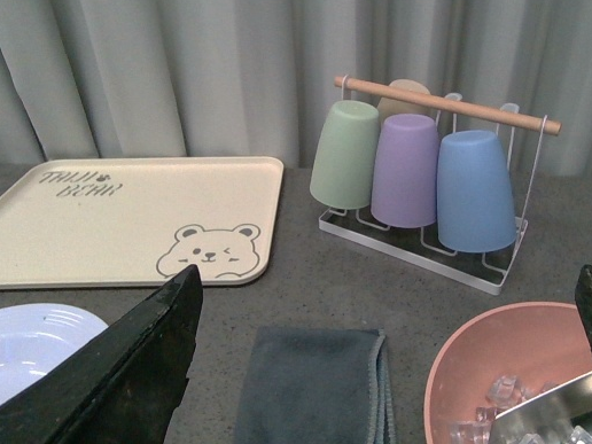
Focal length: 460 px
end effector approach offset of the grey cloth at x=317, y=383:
16.3cm.
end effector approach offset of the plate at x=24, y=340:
20.0cm.
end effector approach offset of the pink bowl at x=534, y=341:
16.2cm.
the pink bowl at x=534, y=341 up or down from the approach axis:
Down.
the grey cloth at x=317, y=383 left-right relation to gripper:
Left.
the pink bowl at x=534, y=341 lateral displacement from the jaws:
13.8cm right.
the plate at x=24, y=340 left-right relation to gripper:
Left.
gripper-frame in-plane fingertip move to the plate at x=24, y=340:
29.4cm left, 26.3cm down.
